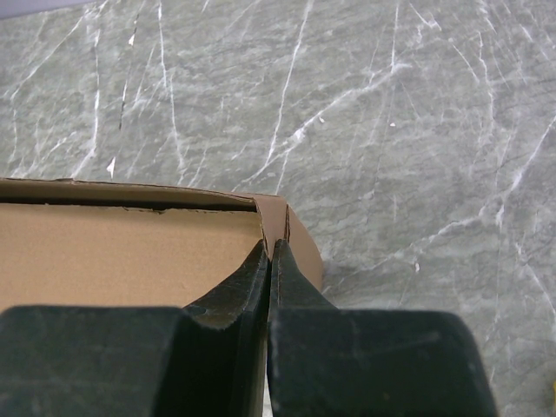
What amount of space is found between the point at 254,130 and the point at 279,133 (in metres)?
0.030

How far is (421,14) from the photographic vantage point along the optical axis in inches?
15.88

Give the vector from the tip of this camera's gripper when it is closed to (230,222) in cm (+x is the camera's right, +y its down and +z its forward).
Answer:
(-2.0, -1.1, 1.3)

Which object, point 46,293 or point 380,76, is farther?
point 380,76

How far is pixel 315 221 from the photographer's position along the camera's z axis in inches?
13.75

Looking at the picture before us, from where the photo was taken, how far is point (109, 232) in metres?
0.171

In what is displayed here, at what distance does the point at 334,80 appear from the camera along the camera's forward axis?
0.397 m

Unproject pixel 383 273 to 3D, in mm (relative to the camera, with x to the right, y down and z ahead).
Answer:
(93, 63, 322)

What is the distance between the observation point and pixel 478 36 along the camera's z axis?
0.381m

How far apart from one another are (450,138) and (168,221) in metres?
0.302

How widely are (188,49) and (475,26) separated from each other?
1.160 feet

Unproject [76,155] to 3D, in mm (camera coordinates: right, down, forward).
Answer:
(-265, -66, 433)

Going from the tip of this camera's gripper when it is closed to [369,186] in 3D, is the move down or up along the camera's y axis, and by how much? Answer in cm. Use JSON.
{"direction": "up", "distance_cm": 4.0}

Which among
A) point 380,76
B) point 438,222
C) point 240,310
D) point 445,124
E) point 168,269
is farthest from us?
point 380,76

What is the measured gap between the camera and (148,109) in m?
0.434

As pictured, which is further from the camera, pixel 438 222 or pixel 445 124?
pixel 445 124

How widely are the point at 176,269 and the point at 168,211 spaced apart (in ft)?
0.094

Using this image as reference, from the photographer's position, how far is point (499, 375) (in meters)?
0.280

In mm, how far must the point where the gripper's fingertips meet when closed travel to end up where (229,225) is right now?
26

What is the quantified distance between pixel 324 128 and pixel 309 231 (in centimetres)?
11.9

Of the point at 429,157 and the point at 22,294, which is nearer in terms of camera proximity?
the point at 22,294

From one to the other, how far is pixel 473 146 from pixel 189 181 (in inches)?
12.00

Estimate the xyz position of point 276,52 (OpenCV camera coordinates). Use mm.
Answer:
(-10, -192, 424)

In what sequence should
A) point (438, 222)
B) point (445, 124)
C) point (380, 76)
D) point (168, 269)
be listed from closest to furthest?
point (168, 269), point (438, 222), point (445, 124), point (380, 76)

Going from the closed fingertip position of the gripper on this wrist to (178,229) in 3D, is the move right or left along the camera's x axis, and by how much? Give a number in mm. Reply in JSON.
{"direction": "left", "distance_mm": 46}

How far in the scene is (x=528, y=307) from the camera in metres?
0.292

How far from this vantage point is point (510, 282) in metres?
0.300
